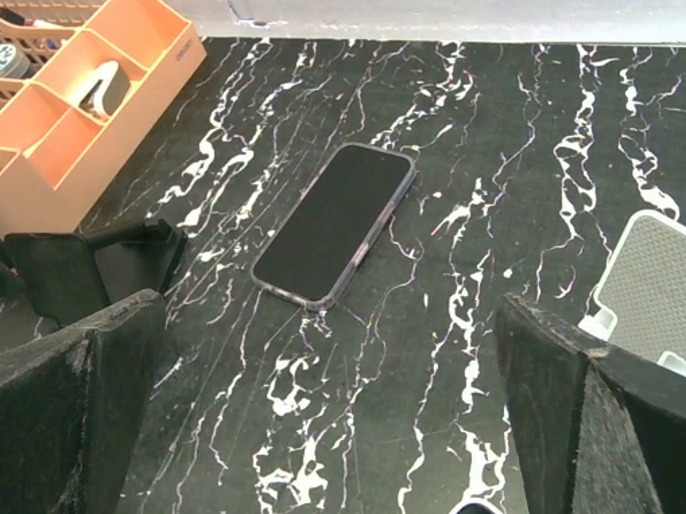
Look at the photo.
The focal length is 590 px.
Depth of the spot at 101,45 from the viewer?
57.7cm
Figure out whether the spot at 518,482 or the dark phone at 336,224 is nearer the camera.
The spot at 518,482
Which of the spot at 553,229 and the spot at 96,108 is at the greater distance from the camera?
The spot at 96,108
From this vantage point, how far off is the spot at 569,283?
38.8cm
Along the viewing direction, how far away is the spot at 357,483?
34.7cm
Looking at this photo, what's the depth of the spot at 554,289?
38.7cm
